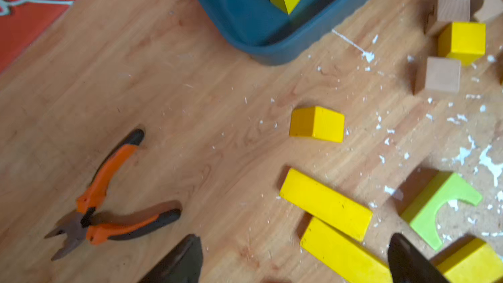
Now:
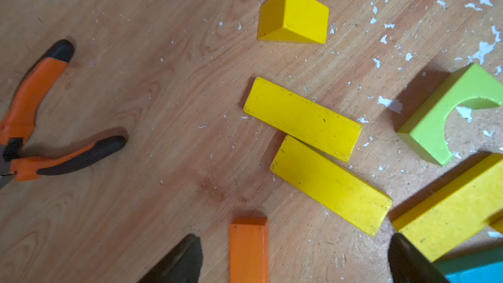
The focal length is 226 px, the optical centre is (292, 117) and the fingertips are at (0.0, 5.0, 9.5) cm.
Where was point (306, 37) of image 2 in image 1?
[328, 139]
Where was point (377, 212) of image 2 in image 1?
out of view
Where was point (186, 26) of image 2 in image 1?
[234, 122]
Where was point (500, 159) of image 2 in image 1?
[481, 245]
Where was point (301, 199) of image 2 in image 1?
[323, 270]
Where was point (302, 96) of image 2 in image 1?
[325, 183]
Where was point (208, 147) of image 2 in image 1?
[248, 221]
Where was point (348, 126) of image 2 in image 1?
[361, 212]
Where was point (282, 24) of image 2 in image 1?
[312, 134]
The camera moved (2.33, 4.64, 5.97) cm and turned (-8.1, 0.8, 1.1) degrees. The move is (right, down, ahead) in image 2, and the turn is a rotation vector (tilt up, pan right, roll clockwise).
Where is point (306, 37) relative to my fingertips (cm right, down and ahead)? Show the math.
In image 1: (328, 139)
Lens distortion: small, but non-square pixels can throw off triangulation
Estimated depth ≈ 17.4 cm
Right of the camera ≈ 1.1 cm
Down from the camera ≈ -5.8 cm
From the fingertips = (right, down, depth) − fingertips = (1.1, -5.8, 17.4) − (0.0, 5.0, 9.5) = (1.1, -10.8, 7.9) cm
Between the fingers? no
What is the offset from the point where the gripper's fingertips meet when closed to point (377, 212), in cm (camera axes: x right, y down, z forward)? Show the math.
In image 1: out of view, so can't triangulate
Estimated depth ≈ 16.4 cm
Right of the camera ≈ 6.2 cm
Down from the camera ≈ 6.5 cm
From the fingertips = (right, down, depth) − fingertips = (6.2, 6.5, 16.4) − (0.0, 5.0, 9.5) = (6.2, 1.5, 6.9) cm
Between the fingers? no
